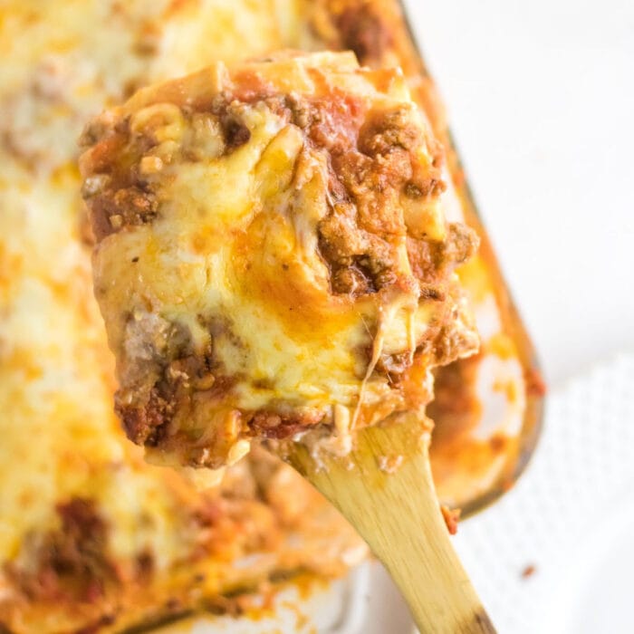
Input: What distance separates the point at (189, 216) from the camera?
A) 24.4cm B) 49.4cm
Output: A) 24.4cm
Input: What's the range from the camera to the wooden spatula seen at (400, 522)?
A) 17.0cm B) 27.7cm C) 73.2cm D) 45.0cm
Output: B) 27.7cm
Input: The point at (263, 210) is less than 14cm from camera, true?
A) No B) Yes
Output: A) No
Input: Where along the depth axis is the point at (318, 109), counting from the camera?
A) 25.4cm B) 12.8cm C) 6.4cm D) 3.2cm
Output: A) 25.4cm
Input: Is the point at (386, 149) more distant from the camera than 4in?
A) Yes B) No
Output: A) Yes
